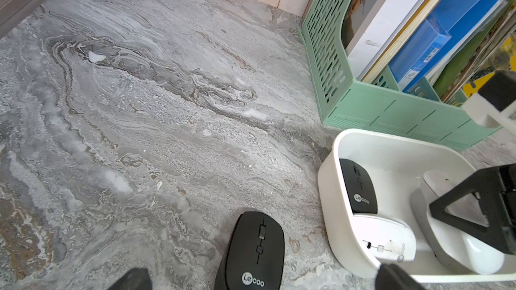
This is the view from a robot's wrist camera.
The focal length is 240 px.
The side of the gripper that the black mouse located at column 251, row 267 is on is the left.
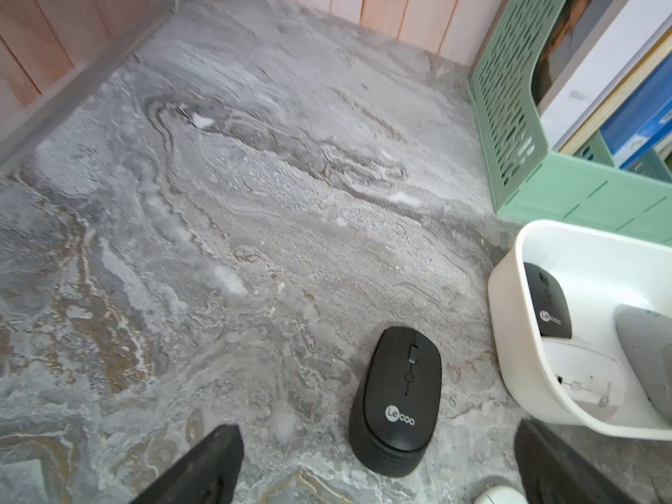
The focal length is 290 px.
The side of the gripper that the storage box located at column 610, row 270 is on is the right.
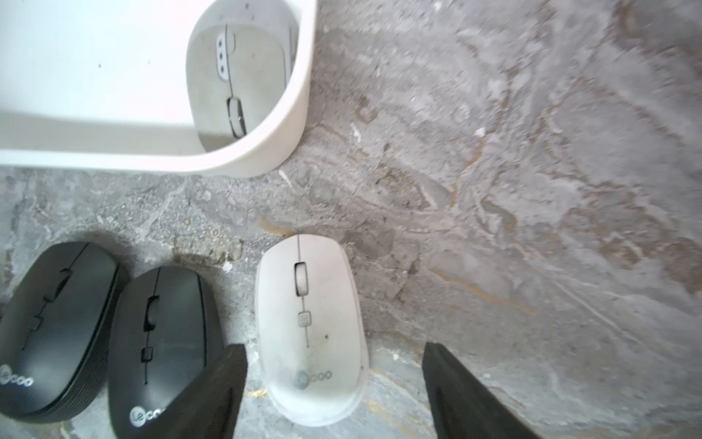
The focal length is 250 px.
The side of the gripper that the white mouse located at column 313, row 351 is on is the left.
